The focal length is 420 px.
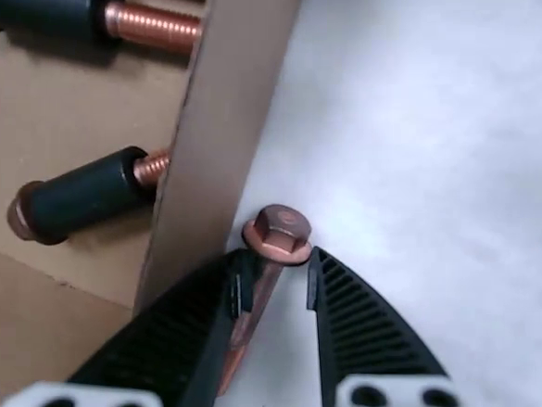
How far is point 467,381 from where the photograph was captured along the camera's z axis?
127 mm

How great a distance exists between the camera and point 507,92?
0.105 meters

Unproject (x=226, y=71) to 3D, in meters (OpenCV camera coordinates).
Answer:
(-0.009, -0.027, 0.085)

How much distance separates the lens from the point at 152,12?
108 millimetres

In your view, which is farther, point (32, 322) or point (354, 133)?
point (32, 322)

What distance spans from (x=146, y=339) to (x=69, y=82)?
8.7cm

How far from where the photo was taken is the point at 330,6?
0.355ft

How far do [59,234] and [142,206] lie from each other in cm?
3.0

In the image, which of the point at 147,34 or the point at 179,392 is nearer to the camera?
the point at 179,392

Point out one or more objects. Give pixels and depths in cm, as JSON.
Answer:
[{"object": "cardboard box", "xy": [221, 129], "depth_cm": 9.5}, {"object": "copper bolt", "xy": [277, 233], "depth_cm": 11.9}]

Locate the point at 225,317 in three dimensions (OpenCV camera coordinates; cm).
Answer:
(-1.2, 3.0, 11.2)

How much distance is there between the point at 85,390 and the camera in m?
0.075

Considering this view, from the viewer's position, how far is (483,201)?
0.112 meters

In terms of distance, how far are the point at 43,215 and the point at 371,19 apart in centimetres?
10.8

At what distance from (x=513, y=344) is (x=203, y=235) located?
94mm

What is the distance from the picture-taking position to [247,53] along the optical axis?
0.300 ft

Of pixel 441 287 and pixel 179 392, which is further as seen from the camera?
pixel 441 287

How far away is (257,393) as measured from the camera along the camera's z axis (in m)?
0.145
